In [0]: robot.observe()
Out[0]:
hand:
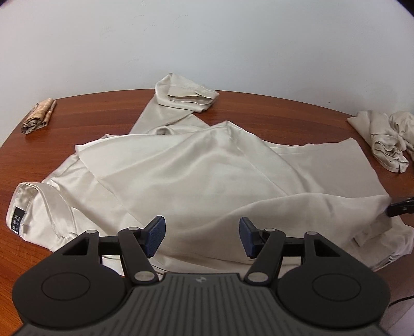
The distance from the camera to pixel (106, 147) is 27.4 cm.
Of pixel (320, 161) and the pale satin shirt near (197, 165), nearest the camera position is the pale satin shirt near (197, 165).
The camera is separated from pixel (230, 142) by 30.6 cm.
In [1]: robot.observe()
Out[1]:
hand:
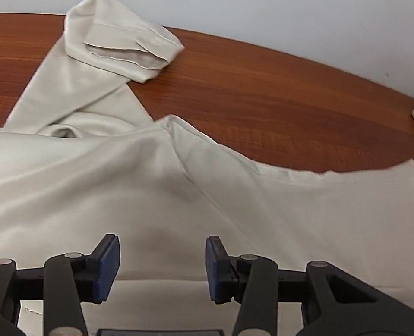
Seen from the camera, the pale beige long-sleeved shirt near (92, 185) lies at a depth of 24.2 cm.
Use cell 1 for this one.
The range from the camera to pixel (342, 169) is 35.7 cm.
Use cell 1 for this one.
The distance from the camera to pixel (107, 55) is 32.6 cm.
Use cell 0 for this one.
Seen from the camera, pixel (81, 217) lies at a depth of 19.7 cm.
